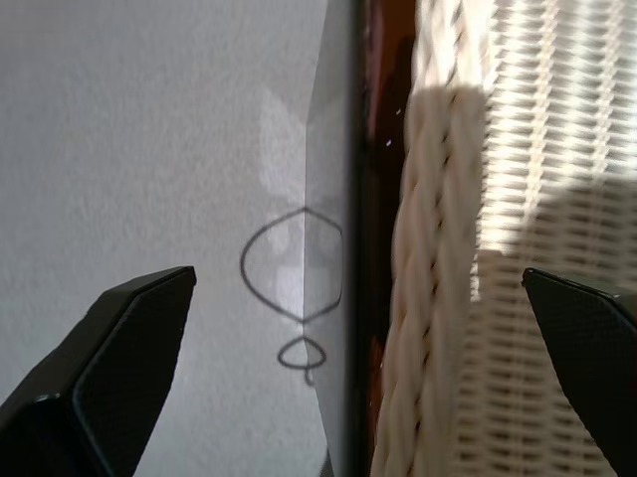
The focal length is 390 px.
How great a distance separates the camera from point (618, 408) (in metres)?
0.07

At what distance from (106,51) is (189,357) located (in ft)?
1.43

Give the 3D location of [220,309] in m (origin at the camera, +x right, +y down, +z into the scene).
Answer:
(-0.126, 0.090, 0.518)

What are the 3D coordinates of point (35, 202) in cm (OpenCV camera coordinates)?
(-39.6, -5.7, 54.6)

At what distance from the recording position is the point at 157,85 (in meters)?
0.53

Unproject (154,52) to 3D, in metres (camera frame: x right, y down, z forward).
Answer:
(-0.218, -0.258, 0.525)

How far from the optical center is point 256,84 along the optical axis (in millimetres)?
515

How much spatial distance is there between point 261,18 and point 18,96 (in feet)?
1.20

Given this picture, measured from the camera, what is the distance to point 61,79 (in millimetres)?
543

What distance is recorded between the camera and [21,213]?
54.8cm

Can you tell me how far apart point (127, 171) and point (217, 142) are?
0.13m

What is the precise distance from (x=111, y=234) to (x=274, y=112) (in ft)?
0.91

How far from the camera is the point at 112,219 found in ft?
1.75

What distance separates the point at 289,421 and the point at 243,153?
0.36 metres

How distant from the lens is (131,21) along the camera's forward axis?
1.736 ft

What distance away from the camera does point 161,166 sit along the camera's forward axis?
529 mm

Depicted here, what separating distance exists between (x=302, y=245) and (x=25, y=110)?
0.44 m

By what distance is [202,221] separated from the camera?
52.2 centimetres
